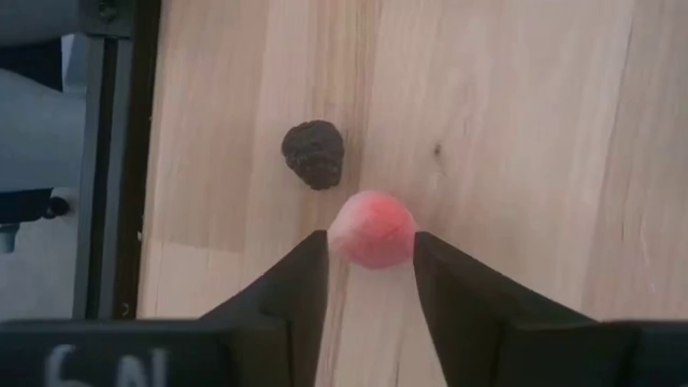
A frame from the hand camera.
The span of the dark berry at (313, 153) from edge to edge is twenty-two millimetres.
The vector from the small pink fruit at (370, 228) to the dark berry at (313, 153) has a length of thirty-three millimetres.
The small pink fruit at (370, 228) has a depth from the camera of one hundred twenty-one millimetres.
